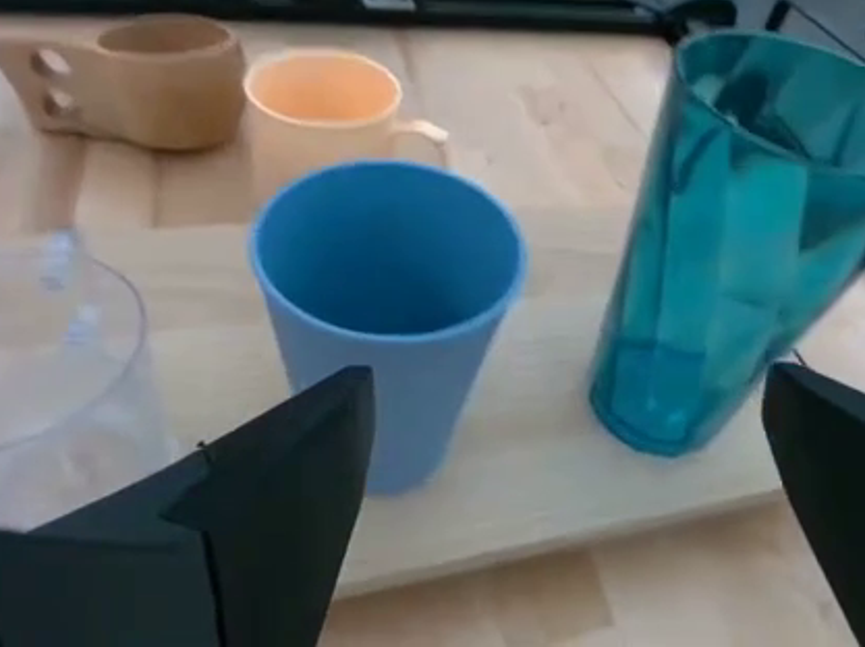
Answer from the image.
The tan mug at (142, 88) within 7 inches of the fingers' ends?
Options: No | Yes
No
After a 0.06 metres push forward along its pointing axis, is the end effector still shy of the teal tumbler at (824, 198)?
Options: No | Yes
Yes
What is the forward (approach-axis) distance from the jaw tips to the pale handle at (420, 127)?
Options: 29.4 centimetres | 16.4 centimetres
29.4 centimetres
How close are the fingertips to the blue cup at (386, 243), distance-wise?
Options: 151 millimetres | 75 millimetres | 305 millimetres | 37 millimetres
151 millimetres
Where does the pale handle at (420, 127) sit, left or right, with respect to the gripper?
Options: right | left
left
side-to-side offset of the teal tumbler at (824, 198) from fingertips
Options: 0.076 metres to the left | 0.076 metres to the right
0.076 metres to the right
